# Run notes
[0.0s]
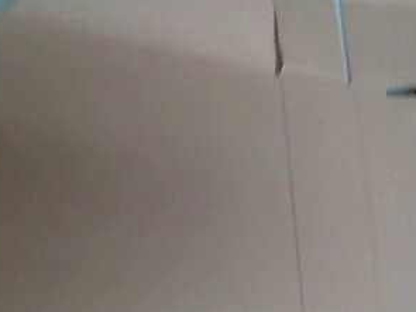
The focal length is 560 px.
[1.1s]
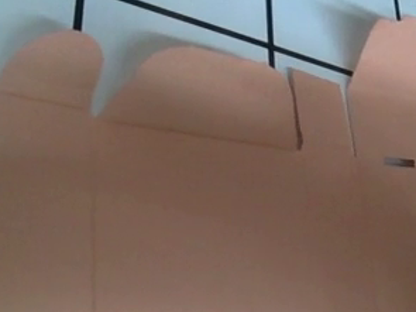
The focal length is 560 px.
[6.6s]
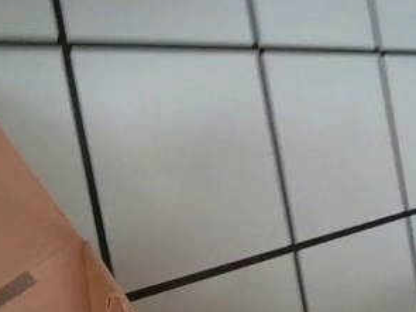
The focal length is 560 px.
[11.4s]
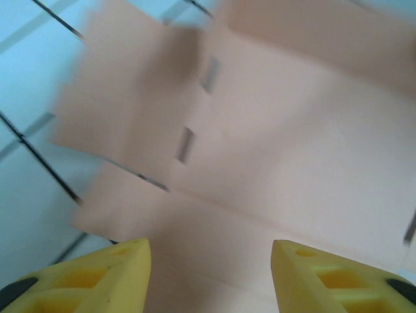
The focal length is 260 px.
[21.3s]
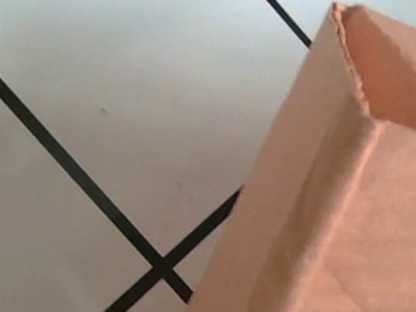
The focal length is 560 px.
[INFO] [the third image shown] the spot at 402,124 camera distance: 345 millimeters
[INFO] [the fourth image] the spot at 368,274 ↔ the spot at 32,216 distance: 207 millimeters
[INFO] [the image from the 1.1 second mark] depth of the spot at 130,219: 227 millimeters
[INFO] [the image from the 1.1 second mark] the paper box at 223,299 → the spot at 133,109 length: 91 millimeters
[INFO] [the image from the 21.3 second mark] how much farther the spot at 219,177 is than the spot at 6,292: 36 millimeters
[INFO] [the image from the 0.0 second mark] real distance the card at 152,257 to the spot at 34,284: 36 millimeters
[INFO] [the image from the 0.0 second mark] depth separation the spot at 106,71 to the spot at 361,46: 67 millimeters
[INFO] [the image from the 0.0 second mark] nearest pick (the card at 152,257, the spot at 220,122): the card at 152,257
